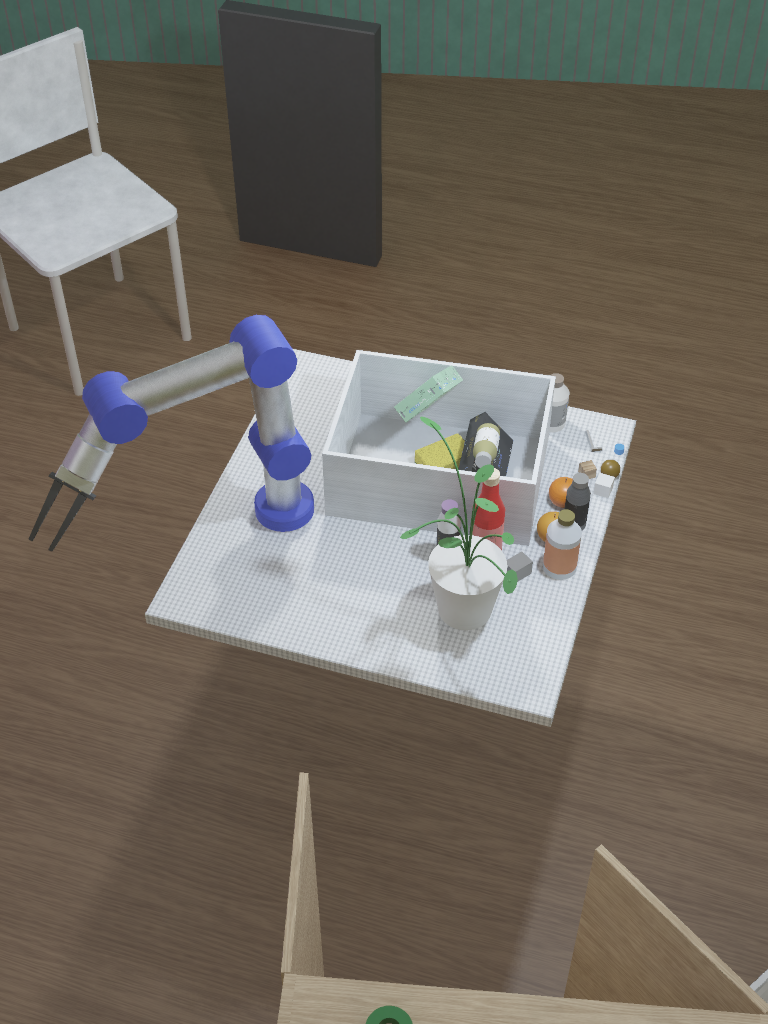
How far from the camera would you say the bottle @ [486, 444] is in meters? 2.67
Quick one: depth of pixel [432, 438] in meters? 2.89
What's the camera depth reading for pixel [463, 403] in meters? 2.86
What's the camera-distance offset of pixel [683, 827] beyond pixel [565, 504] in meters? 0.46
